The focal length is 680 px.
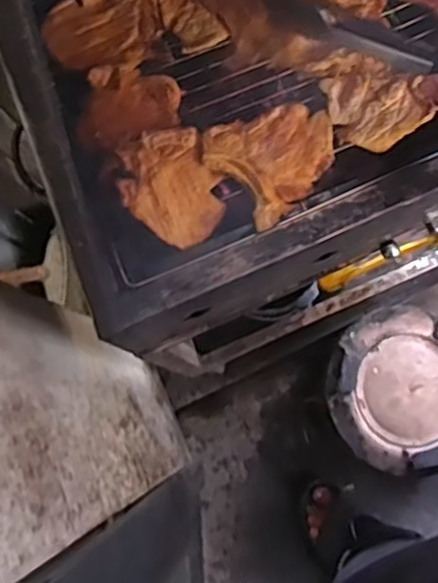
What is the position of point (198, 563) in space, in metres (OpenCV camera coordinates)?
(-0.028, 0.438, 1.239)

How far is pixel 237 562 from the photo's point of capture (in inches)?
55.06

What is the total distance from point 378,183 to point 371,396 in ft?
2.033

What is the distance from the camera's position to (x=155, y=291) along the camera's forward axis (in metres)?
0.631

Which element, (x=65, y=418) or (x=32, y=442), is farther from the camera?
(x=65, y=418)

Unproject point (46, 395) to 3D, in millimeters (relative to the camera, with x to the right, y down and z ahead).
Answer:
(-157, 90, 671)

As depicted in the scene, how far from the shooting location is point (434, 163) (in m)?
0.638

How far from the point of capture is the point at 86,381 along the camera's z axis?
0.831 m

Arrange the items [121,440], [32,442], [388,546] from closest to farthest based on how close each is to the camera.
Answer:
[32,442] → [121,440] → [388,546]

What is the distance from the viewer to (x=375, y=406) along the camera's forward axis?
1180 mm

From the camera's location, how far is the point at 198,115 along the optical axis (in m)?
0.776

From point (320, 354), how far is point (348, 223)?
0.906 m

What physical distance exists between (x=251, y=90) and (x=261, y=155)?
0.148 m

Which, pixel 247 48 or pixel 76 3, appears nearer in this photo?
pixel 247 48

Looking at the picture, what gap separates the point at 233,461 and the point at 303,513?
0.559ft

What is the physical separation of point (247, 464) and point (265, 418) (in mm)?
96

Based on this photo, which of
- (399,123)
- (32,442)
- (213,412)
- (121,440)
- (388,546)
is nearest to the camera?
(32,442)

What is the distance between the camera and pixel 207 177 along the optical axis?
648mm

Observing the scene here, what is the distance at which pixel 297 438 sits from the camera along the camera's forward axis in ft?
4.848

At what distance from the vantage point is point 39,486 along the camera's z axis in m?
0.572

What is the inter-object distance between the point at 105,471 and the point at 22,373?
0.613 feet

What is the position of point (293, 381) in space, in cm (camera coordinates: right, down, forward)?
(16.2, 18.4, 150.0)

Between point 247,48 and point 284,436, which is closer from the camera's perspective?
point 247,48
